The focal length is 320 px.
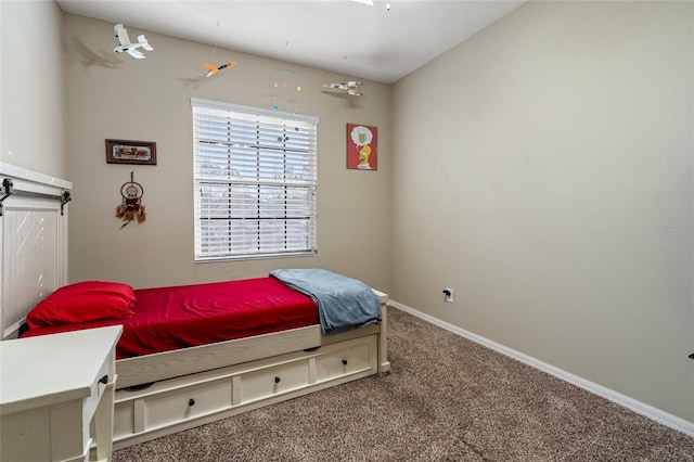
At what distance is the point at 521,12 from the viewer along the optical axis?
2.42m

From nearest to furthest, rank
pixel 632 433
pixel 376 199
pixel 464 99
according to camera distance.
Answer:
1. pixel 632 433
2. pixel 464 99
3. pixel 376 199

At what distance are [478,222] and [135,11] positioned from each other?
127 inches

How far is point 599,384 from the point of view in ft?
6.62

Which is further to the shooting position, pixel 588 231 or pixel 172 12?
pixel 172 12

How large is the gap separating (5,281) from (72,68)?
1.86 m

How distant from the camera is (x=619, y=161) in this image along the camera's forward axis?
6.24 ft

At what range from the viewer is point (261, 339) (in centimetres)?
186

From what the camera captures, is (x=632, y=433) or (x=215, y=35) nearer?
(x=632, y=433)

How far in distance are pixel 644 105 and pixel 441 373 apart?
204cm

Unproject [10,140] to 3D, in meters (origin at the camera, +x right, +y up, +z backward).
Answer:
(-1.72, 0.46, -1.63)

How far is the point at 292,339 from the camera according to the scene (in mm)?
1943

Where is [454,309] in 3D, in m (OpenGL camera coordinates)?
(1.04, -0.76, -3.07)

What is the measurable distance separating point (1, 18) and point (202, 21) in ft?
4.31

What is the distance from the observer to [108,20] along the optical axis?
2.53 meters

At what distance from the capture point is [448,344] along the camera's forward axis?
2.78m

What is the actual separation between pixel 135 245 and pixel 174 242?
29 cm

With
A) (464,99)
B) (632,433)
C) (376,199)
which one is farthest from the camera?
(376,199)

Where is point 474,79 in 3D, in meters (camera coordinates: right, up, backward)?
(1.12, 1.33, -2.82)

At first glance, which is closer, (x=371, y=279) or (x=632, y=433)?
(x=632, y=433)

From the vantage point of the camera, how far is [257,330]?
6.09 feet

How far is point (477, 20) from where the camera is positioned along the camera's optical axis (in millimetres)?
2588

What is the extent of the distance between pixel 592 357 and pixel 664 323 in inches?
17.8
